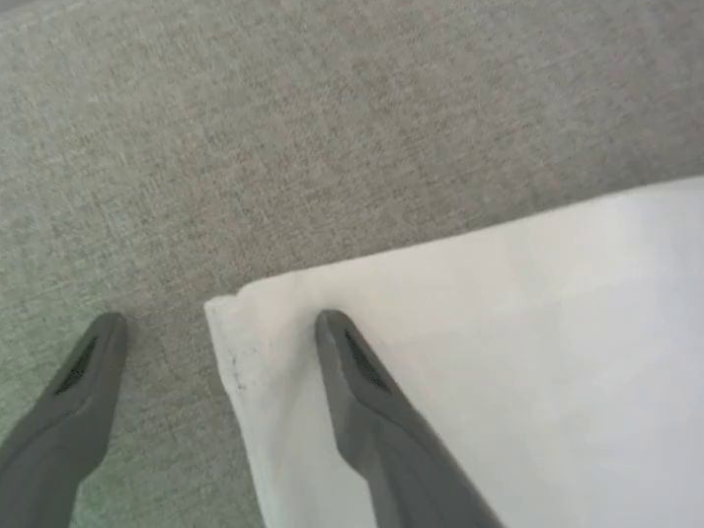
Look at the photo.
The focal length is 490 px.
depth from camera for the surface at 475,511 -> about 66 millimeters
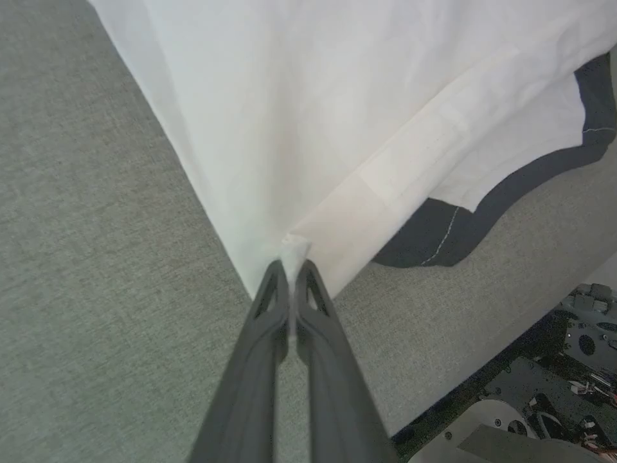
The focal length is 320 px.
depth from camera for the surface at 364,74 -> about 171 millimeters
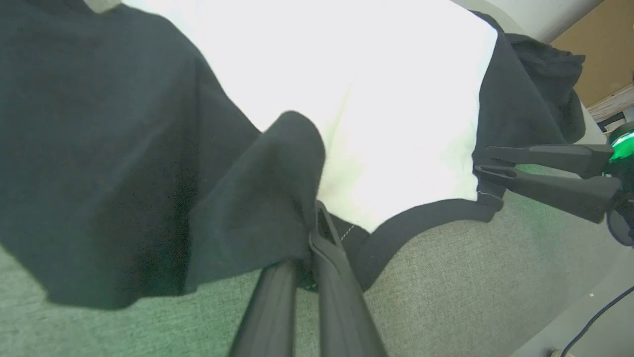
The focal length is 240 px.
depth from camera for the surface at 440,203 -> about 168 millimeters
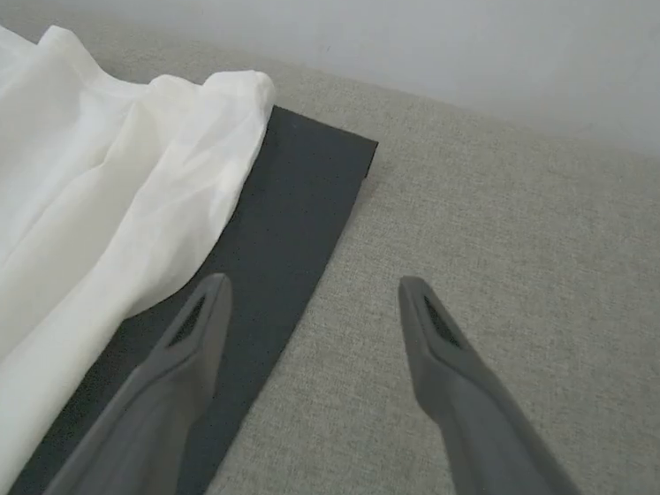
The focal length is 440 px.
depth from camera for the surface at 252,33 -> about 462 millimeters
